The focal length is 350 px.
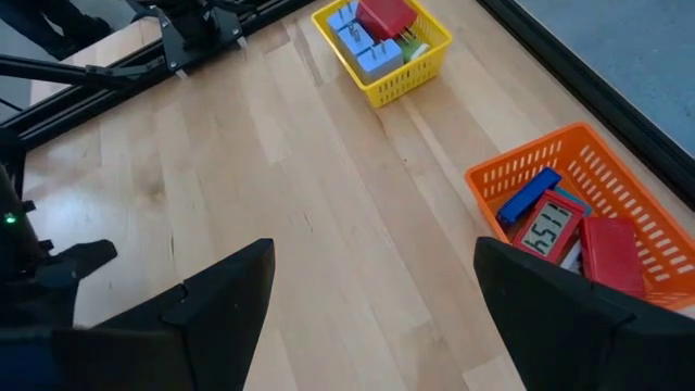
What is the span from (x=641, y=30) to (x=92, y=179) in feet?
5.897

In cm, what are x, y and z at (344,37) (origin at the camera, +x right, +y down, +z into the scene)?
(-0.2, -18.3, 41.2)

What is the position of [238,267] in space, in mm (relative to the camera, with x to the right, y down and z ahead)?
(-25, 18, 83)

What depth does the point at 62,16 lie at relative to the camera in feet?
6.419

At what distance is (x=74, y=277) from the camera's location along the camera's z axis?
0.296 meters

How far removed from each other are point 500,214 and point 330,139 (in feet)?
0.698

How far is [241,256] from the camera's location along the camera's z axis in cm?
9.0

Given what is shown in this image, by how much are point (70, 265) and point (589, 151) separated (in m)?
0.456

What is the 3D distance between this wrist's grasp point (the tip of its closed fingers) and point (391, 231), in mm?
255

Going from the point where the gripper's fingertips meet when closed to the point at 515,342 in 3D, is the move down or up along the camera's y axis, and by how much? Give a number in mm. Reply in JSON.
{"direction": "down", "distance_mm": 18}

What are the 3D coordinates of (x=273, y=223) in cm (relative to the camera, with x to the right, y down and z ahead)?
(-8.3, 3.4, 40.0)

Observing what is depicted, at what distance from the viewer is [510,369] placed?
0.287 meters

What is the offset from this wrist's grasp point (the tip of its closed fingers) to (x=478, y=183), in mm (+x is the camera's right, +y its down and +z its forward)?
(109, -28, 209)

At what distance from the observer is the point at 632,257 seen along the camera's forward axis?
0.879ft

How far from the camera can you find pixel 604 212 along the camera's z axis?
0.305 m

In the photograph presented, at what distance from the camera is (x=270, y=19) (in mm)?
545

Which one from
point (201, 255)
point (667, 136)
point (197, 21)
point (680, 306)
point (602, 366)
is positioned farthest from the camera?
point (197, 21)

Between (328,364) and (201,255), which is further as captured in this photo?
(201,255)

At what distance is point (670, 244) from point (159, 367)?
1.103ft

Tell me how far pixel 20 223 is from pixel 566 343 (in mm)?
420

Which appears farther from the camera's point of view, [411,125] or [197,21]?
[197,21]

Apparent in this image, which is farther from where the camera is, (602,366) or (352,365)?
(352,365)

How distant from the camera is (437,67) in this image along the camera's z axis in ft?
1.340

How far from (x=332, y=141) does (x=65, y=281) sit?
292 millimetres

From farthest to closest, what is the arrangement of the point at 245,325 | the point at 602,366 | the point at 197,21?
the point at 197,21, the point at 245,325, the point at 602,366

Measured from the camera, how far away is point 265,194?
418mm

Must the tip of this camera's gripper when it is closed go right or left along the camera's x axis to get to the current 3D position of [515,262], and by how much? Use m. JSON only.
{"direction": "right", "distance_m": 0.031}
